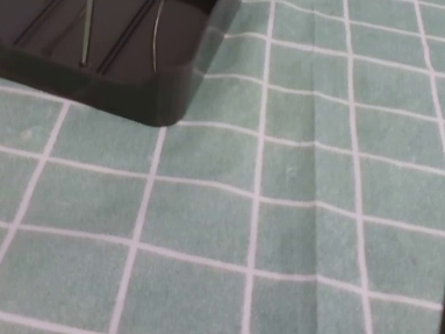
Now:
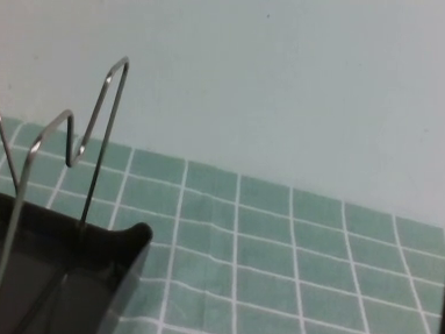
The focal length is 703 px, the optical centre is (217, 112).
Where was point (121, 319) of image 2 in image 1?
[226, 36]
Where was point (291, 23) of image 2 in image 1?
out of view
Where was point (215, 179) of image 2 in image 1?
out of view
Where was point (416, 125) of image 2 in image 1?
out of view
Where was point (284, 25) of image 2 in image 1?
out of view
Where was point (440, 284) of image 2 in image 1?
out of view
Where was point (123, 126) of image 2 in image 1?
out of view
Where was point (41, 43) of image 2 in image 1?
out of view
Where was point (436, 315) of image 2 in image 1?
out of view
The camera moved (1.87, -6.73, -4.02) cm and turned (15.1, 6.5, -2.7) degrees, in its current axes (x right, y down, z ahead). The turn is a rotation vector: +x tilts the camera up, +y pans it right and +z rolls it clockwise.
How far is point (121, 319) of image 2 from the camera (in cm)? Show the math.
Match in image 1: (226, 36)
Lens distortion: small
With the camera's turn undone = (226, 36) rotated by (-15.1, -6.5, 2.7) degrees = (145, 221)
Parallax in y = 221 - 319 = -98 px
Pixels from centre = 221 - 112 = 109 px
Depth = (focal length * move down - pixels from centre * move ahead) / parallax = (703 * (-6.73) - 109 * (-4.02)) / (-98) = (-4731.19 - (-438.18)) / (-98) = -4293.01 / (-98) = 43.8 cm
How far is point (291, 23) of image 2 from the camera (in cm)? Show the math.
Match in image 1: out of view, so can't triangulate
Estimated depth ~ 56.5 cm
